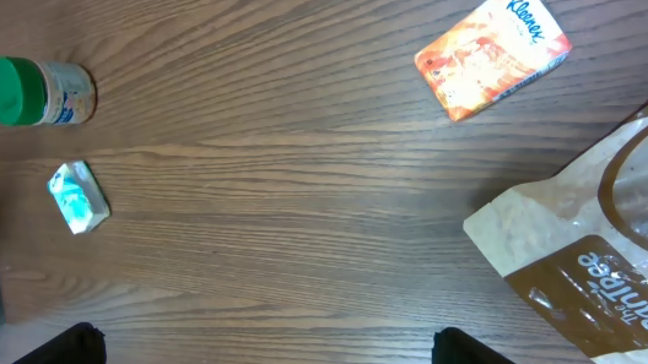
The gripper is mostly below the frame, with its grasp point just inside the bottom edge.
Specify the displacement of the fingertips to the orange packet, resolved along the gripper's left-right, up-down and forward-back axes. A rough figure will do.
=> 14 cm right, 6 cm up and 18 cm forward to reach the orange packet.
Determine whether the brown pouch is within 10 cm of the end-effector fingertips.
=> No.
